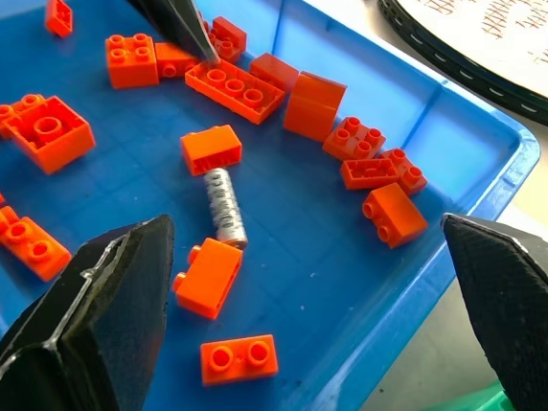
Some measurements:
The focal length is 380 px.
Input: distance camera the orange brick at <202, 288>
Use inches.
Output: 6.4 inches
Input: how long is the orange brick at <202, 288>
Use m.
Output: 0.032 metres
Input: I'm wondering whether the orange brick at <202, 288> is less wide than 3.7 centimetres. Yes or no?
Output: Yes
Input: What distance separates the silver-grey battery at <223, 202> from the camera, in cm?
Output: 19.4 centimetres
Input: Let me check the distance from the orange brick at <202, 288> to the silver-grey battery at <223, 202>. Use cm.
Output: 4.9 centimetres
